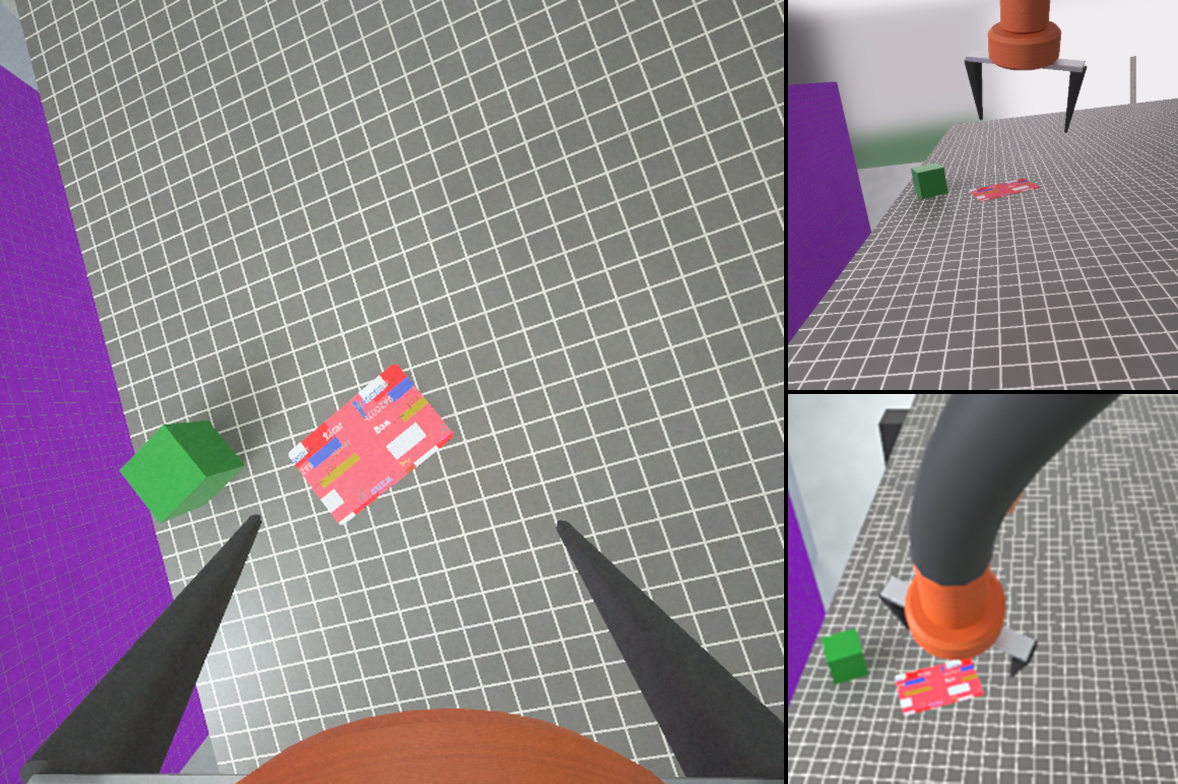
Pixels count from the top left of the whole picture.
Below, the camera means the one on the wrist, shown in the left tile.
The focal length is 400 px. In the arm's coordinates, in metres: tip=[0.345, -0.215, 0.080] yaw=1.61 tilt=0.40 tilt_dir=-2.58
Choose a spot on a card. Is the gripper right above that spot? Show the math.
Card: pixel (370, 444)
Going straight down, the gripper lands at: (432, 475)
Offset right in the image ≈ -0.036 m
Offset up in the image ≈ 0.015 m
Image right, in the arm's axes = (cos(yaw), sin(yaw)) = (cos(1.61), sin(1.61)) = (-0.039, 0.999)
Image up, in the arm's axes = (-sin(yaw), cos(yaw)) = (-0.999, -0.039)
Move = offset right * image right + offset up * image up = -0.036 * (-0.039, 0.999) + 0.015 * (-0.999, -0.039) = (-0.014, -0.037) m
New position = tip + move = (0.345, -0.215) + (-0.014, -0.037) = (0.331, -0.252) m
Distance to move = sqrt((-0.014)^2 + (-0.037)^2) = 0.040 m
Lined up (within 0.02 m)? 0.040 >= 0.02, so no
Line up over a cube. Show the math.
Cube: pixel (181, 467)
Going straight down, the gripper lands at: (432, 475)
Offset right in the image ≈ -0.130 m
Offset up in the image ≈ 0.003 m
Image right, in the arm's axes = (cos(yaw), sin(yaw)) = (cos(1.61), sin(1.61)) = (-0.039, 0.999)
Image up, in the arm's axes = (-sin(yaw), cos(yaw)) = (-0.999, -0.039)
Move = offset right * image right + offset up * image up = -0.130 * (-0.039, 0.999) + 0.003 * (-0.999, -0.039) = (0.002, -0.130) m
New position = tip + move = (0.345, -0.215) + (0.002, -0.130) = (0.347, -0.345) m
Distance to move = sqrt(0.002^2 + (-0.130)^2) = 0.130 m
Lined up before moving (within 0.02 m)? 0.130 >= 0.02, so no
